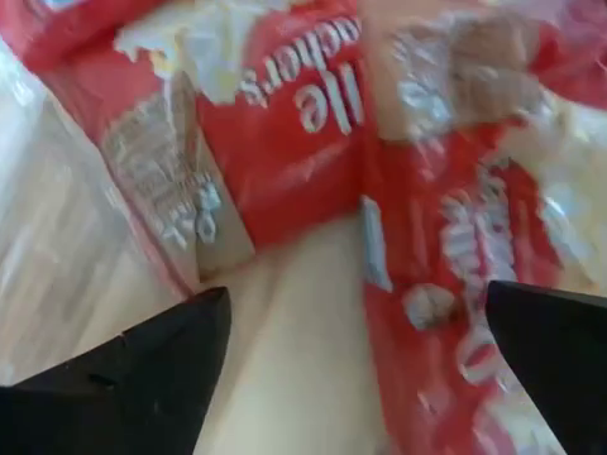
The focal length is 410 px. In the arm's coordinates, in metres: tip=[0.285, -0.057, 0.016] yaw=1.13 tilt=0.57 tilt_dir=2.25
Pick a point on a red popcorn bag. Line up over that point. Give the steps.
Red popcorn bag: pixel (44, 27)
Going straight down, the gripper lands at: (325, 301)
Gap right in the picture ≈ -0.082 m
Gap up in the picture ≈ 0.071 m
Picture right, in the arm's axes = (cos(yaw), sin(yaw)) = (cos(1.13), sin(1.13)) = (0.427, 0.904)
Picture up, in the arm's axes = (-sin(yaw), cos(yaw)) = (-0.904, 0.427)
Move = gap right * picture right + gap up * picture up = -0.082 * (0.427, 0.904) + 0.071 * (-0.904, 0.427) = (-0.099, -0.044) m
Target = tip + move = (0.285, -0.057) + (-0.099, -0.044) = (0.186, -0.101) m
Length of the move = sqrt((-0.099)^2 + (-0.044)^2) = 0.108 m
Lined up already (within 0.02 m)? 0.108 >= 0.02, so no
